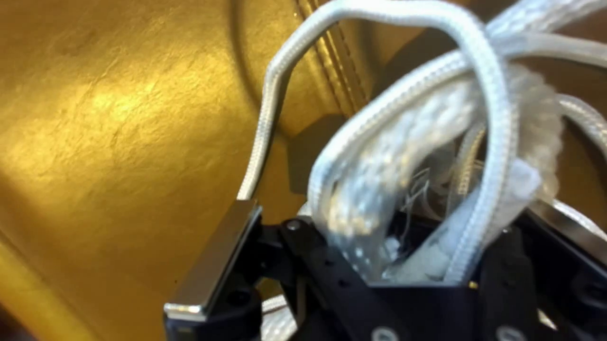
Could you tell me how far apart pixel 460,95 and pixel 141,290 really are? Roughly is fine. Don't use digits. Two hundred seventeen millimetres
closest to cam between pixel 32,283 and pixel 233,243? Pixel 233,243
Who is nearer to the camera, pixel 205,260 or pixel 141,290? Pixel 205,260
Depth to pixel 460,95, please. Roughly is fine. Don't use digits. One hundred nine millimetres
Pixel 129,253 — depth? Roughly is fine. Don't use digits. Two hundred thirteen millimetres
